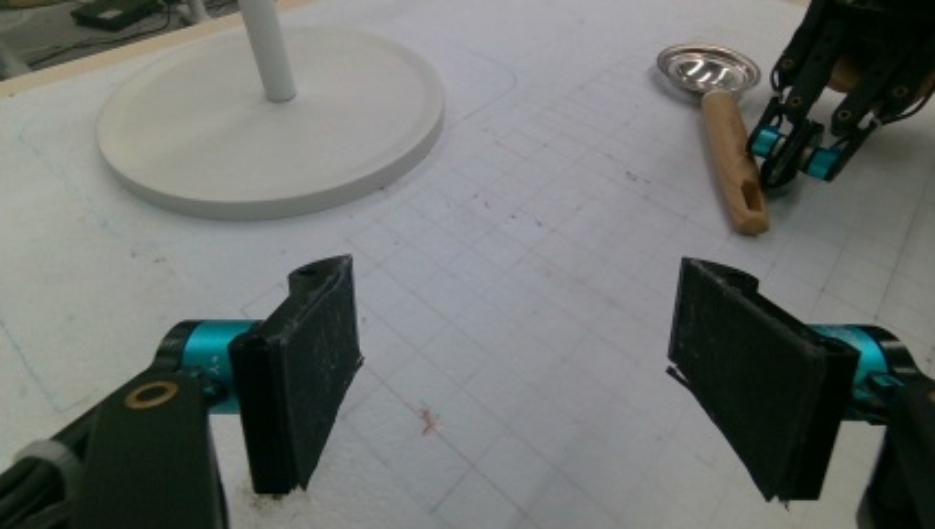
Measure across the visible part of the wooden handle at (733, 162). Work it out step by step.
True size ~ 1.9 cm
Edge pixels: (718, 167), (752, 158)
Size in pixels = sqrt((752 - 718)**2 + (167 - 158)**2) = 35 px
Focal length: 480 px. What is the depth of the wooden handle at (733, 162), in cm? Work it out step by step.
Distance = focal length * true size / size in pixels = 480 * 1.9 / 35 = 26.1 cm
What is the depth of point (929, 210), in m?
0.28
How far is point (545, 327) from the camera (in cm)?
21.0
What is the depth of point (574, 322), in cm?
21.3
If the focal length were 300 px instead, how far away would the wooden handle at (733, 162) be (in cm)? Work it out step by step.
Distance = focal length * true size / size in pixels = 300 * 1.9 / 35 = 16.3 cm
